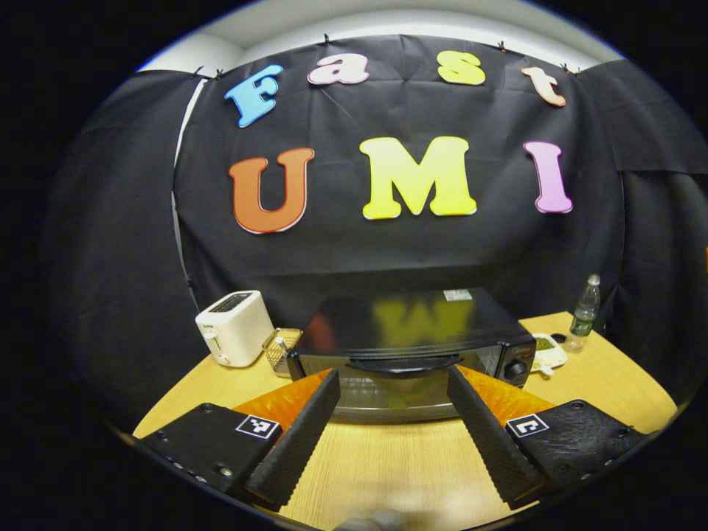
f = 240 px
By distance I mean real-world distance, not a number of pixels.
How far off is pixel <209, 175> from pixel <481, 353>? 96.2 cm.
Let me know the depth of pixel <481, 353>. 23.4 cm.
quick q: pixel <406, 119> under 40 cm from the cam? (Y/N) N.
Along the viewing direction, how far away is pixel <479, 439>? 6.7 cm.
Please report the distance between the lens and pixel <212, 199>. 69.8 cm.
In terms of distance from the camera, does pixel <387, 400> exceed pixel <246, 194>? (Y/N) N.
